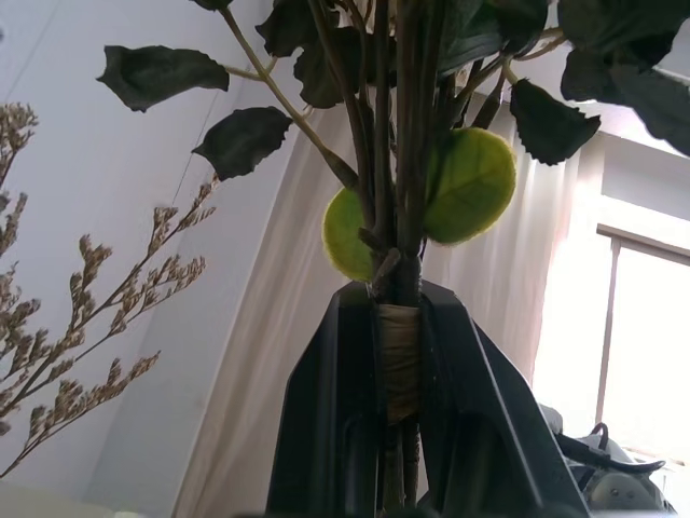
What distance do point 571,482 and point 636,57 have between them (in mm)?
87

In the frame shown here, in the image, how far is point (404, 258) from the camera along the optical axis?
93mm

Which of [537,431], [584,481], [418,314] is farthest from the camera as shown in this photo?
[584,481]

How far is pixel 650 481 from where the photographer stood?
0.958 feet

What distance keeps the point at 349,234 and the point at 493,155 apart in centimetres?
3.9

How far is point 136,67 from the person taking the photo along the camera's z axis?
105mm

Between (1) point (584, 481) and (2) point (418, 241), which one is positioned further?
(1) point (584, 481)

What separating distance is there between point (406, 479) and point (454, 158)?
0.069 metres

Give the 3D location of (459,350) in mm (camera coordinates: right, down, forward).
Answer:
(20, 15, 72)

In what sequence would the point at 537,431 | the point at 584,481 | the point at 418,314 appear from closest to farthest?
the point at 537,431 → the point at 418,314 → the point at 584,481

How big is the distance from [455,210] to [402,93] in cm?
2.8

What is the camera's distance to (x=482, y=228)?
95 millimetres

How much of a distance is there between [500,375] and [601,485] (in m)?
0.306

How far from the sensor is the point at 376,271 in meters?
0.099

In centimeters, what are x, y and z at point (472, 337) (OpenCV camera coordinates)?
(2.3, 1.3, 7.7)

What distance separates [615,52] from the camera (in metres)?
0.090

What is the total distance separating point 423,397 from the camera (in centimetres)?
7.8

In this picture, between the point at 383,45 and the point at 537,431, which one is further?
the point at 383,45

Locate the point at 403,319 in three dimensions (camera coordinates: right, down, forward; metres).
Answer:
(0.012, 0.012, 0.086)

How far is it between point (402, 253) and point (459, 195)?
18 mm

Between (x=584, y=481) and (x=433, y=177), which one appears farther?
(x=584, y=481)

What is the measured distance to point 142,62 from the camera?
0.106m

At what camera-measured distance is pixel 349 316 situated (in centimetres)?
8.5
